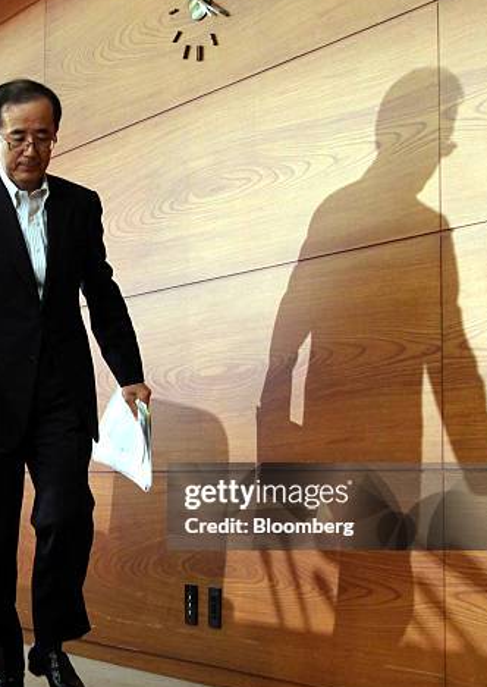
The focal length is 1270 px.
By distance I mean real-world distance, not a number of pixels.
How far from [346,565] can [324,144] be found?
0.95m

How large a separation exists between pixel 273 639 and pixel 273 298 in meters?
0.79

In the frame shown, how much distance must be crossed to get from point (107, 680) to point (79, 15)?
1.99 meters

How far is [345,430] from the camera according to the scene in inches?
109

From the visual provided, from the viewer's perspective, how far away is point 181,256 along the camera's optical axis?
334cm

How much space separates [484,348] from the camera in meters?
2.46

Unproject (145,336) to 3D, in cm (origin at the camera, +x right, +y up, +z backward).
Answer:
(-27, 2, -345)

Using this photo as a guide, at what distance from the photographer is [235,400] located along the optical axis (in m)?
3.10

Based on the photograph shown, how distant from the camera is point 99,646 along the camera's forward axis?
3527 millimetres

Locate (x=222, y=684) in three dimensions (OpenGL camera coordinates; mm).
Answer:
(-51, -820, -3050)

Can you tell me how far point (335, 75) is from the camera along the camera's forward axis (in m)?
2.89

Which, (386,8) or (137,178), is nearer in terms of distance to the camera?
(386,8)

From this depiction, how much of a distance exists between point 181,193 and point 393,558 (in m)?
1.22

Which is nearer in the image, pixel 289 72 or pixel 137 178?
pixel 289 72

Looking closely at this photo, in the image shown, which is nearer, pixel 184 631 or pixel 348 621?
pixel 348 621

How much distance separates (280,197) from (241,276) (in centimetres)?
23

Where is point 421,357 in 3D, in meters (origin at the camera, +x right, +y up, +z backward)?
(0.36, -0.03, -2.60)

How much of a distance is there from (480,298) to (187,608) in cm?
120

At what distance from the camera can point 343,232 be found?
2.82 m

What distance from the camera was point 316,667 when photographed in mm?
2784

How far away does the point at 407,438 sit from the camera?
2617mm
